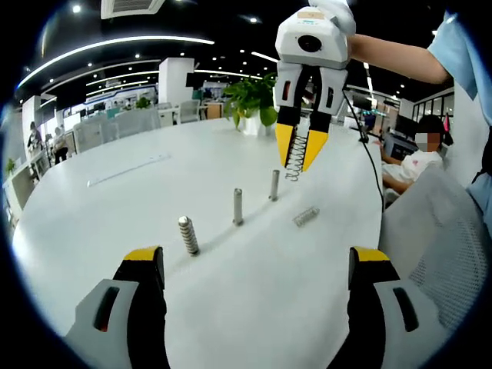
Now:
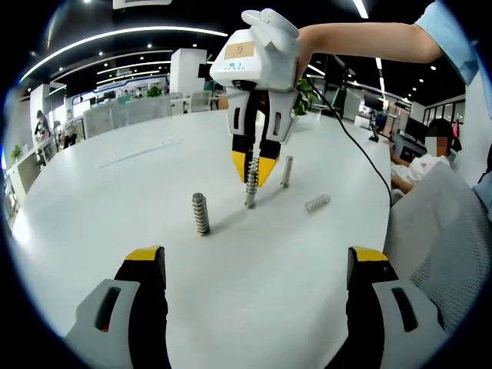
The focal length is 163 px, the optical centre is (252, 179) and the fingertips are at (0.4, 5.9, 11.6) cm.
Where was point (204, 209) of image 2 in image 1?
[190, 232]
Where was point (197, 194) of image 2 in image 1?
[184, 218]
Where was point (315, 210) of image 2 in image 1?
[304, 223]
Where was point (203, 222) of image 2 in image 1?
[191, 244]
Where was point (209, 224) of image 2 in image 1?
[198, 245]
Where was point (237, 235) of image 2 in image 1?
[227, 252]
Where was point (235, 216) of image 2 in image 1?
[224, 234]
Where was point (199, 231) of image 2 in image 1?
[188, 251]
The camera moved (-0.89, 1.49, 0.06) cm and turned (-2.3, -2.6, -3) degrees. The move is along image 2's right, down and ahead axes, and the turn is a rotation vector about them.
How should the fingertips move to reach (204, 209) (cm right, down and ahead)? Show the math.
Match in image 1: (190, 232)
Lens distortion: too large to triangulate
Depth by eye ≈ 17.1 cm
Right of the camera ≈ -5.3 cm
Down from the camera ≈ 3.3 cm
From the fingertips = (right, down, depth) - fingertips = (-5.3, 3.3, 17.1) - (0.4, 5.9, 11.6) = (-5.7, -2.6, 5.5) cm
Is that point where the fingertips would close? no
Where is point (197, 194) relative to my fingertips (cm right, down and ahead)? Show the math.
Match in image 1: (184, 218)
Lens distortion: too large to triangulate
Depth by eye ≈ 16.5 cm
Right of the camera ≈ -5.7 cm
Down from the camera ≈ 1.6 cm
From the fingertips = (right, down, depth) - fingertips = (-5.7, 1.6, 16.5) - (0.4, 5.9, 11.6) = (-6.1, -4.3, 4.9) cm
Is that point where the fingertips would close? no
